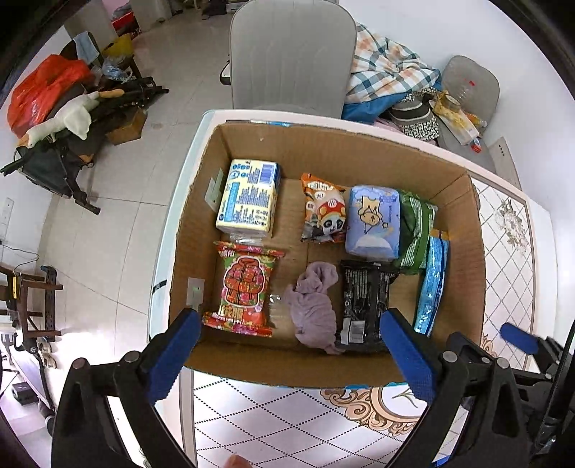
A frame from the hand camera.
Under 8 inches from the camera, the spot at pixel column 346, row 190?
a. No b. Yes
a.

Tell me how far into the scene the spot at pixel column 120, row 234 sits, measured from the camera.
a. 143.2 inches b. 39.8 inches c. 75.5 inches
b.

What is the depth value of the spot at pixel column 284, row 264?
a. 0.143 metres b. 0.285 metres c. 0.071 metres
b.

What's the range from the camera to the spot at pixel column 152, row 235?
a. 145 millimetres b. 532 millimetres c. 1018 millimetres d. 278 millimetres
c.

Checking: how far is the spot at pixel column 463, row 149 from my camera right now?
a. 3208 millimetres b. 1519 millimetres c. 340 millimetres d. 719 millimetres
d.

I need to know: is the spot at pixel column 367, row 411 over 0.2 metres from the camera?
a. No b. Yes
b.

